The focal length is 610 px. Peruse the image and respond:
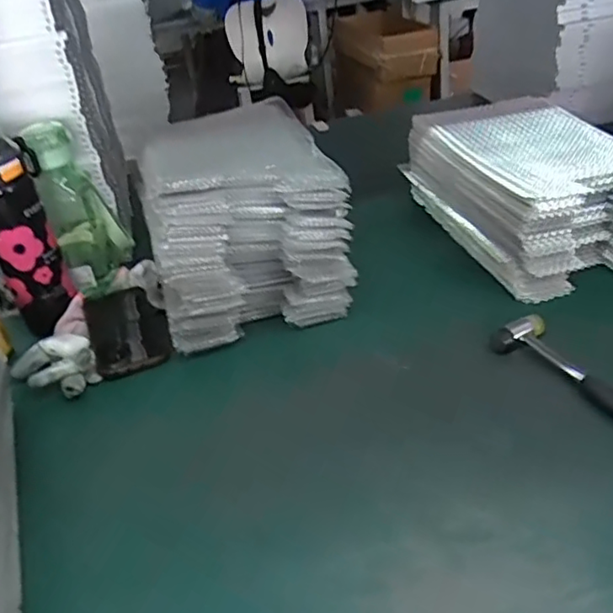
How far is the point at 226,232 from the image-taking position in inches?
24.90

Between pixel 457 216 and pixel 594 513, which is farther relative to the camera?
pixel 457 216

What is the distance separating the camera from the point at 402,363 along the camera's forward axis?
2.188 ft

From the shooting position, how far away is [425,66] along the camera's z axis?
2177mm

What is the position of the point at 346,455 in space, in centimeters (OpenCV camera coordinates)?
(4.0, 14.7, 60.2)

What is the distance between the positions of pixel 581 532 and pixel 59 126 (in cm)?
70.4

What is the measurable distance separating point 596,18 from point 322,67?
1.71m

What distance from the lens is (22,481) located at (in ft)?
1.91

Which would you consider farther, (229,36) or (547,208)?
(229,36)

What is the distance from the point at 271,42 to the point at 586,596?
2261 millimetres

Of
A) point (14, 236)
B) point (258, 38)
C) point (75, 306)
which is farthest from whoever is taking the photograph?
point (258, 38)

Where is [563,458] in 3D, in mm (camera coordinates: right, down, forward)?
(226, 134, 537)

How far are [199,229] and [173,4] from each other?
7.648 feet

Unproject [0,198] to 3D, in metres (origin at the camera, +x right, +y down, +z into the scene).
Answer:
(-0.340, -0.120, 0.678)

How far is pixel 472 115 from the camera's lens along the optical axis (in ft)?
2.94

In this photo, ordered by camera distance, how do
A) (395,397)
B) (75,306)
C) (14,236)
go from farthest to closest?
(75,306)
(14,236)
(395,397)

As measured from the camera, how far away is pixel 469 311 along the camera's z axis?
747 millimetres

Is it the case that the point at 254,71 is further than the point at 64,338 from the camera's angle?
Yes

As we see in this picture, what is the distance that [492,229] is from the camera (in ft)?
2.39

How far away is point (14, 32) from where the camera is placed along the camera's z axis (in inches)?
28.65

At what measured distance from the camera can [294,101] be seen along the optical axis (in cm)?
244.8

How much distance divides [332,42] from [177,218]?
2.08 metres

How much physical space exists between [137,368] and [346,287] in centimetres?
25.8
